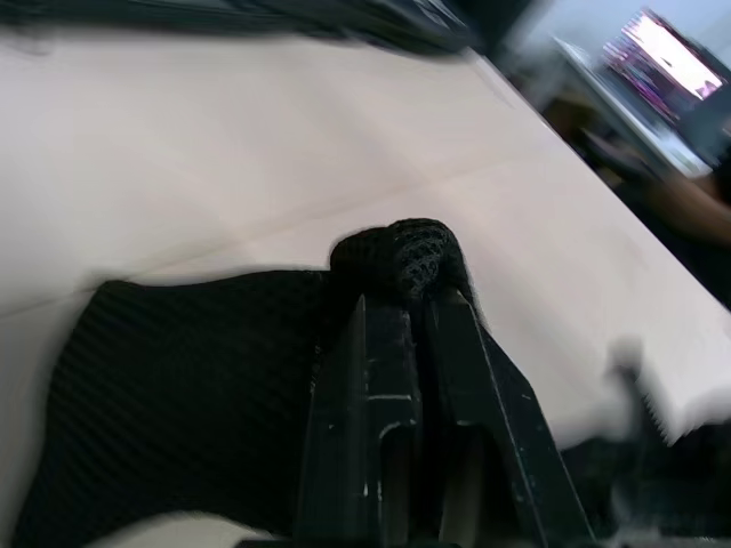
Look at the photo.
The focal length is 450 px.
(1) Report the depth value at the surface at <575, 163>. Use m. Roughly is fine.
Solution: 0.60
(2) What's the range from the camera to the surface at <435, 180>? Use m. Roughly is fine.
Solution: 0.37
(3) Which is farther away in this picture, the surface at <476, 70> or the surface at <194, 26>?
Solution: surface at <476, 70>
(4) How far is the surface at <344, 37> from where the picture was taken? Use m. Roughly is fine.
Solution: 0.43
